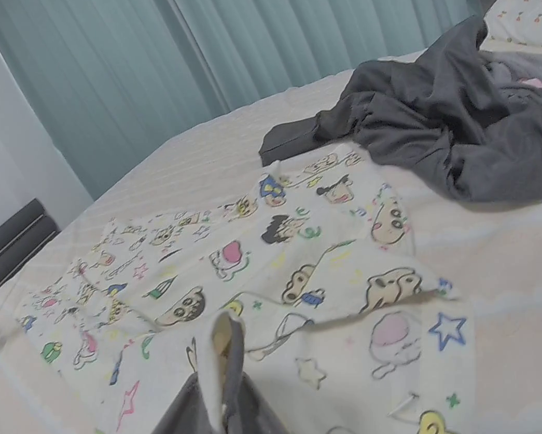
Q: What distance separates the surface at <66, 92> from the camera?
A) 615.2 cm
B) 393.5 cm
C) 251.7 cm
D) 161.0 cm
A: D)
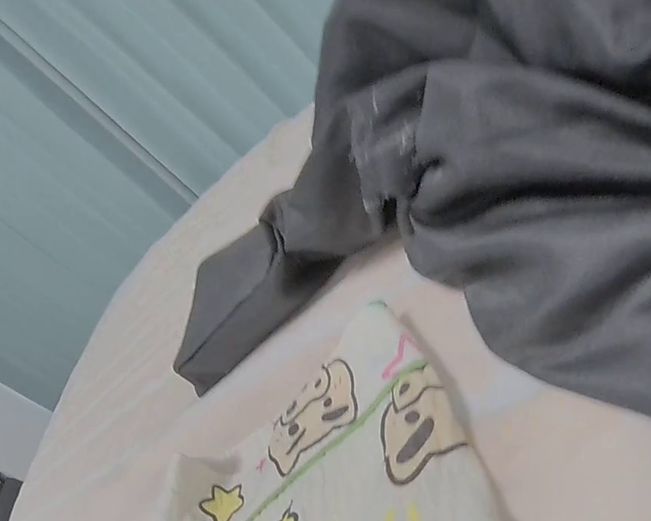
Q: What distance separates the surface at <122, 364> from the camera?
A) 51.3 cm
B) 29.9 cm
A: A)
